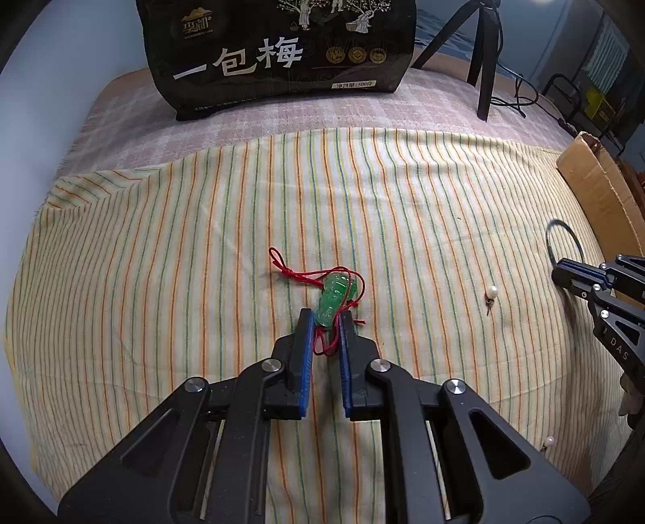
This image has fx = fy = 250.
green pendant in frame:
YES.
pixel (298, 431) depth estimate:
3.8 inches.
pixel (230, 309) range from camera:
4.6 inches.
